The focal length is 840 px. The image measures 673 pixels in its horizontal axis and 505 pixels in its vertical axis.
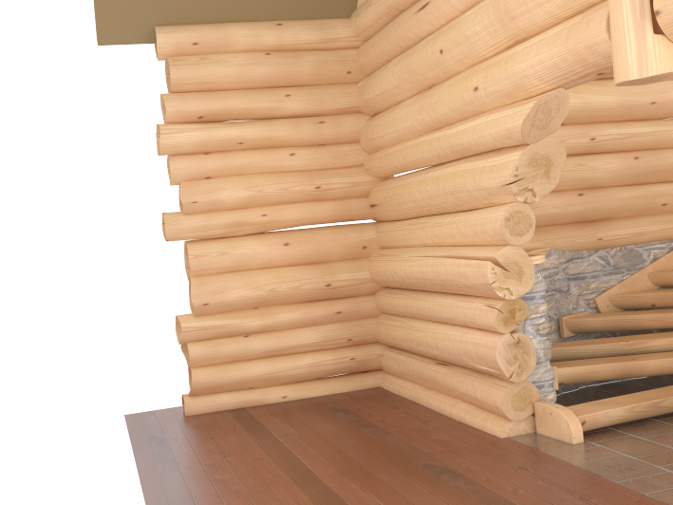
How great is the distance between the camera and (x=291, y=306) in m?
9.84

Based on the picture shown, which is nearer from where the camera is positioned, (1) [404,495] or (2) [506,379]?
(1) [404,495]

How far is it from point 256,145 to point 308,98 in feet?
2.69

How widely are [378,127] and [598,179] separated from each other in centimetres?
241

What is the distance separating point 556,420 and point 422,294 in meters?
2.30

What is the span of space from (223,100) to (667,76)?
5.55 meters

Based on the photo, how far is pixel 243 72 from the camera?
9.54m

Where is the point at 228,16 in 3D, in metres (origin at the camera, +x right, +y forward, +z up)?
(-1.23, 9.57, 2.68)

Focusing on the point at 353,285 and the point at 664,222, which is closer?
the point at 664,222

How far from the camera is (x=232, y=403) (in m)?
9.58

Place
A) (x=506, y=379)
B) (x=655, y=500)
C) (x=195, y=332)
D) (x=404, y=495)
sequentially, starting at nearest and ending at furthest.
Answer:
1. (x=655, y=500)
2. (x=404, y=495)
3. (x=506, y=379)
4. (x=195, y=332)

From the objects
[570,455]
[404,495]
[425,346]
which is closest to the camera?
[404,495]

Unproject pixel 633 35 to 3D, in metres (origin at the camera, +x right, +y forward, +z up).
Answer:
(1.73, 4.95, 1.26)

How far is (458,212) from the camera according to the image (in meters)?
8.22

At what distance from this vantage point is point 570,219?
8761mm

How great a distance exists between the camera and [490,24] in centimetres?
671

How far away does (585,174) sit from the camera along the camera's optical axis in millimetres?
8729

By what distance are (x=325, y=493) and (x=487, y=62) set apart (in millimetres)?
3659

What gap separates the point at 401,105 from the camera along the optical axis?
8.78 m

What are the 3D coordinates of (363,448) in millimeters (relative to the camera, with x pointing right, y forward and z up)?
(230, 7281, -1699)

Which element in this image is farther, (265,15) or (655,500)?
(265,15)

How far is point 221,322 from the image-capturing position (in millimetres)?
9542

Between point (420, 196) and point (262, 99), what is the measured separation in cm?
235
